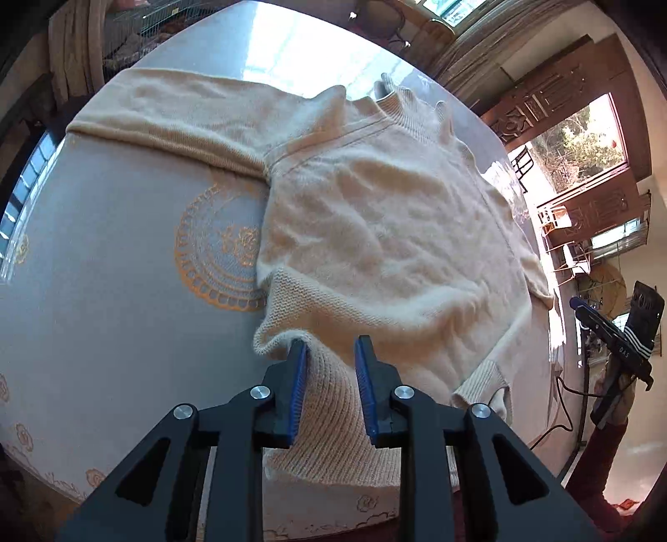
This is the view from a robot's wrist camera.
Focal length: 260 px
Length of the straight line joining the orange medallion at (217, 259) and the cream knitted sweater at (396, 233)? Tell me briefly.
Around 17.1 cm, point to point.
How far is it from point (264, 324) over to the ribbed hem at (329, 417)? Tell me briefly.
Around 6.8 cm, point to point.
Tell me the distance from the viewpoint to the ribbed hem at (329, 417). Tell me briefly.
It's about 11.5 cm away.
Does the gap between the lens and the orange medallion at (217, 259) exceed 10 cm? Yes or no?
Yes.
